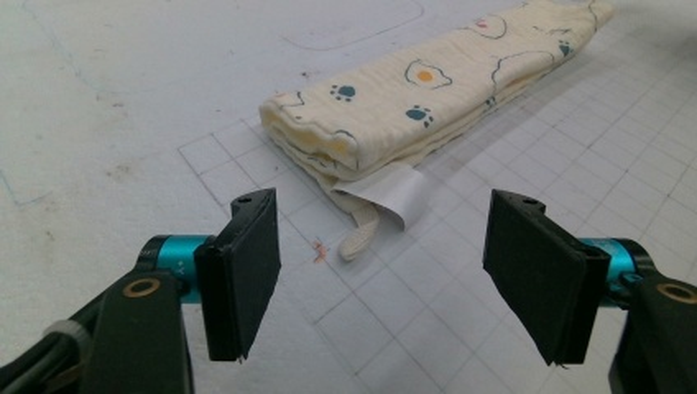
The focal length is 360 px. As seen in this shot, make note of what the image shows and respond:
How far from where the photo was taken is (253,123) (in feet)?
0.678

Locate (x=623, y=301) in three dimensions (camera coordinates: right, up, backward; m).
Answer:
(0.054, -0.021, -0.069)

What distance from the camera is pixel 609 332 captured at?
144 millimetres

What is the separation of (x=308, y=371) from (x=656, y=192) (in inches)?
8.64

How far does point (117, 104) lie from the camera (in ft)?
0.675

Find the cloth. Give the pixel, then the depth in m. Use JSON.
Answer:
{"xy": [428, 91], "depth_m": 0.207}

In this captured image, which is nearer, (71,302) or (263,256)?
(263,256)

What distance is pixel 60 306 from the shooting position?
0.129 m

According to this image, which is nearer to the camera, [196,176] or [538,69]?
[196,176]

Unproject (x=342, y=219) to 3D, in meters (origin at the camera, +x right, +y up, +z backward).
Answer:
(-0.002, -0.011, -0.168)

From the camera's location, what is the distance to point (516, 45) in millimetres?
261

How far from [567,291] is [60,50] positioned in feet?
1.018

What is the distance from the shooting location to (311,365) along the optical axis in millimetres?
124

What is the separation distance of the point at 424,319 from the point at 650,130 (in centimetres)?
23.0

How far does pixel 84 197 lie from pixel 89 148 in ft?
0.114

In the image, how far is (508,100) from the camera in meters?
0.246

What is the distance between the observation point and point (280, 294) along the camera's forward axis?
0.141m
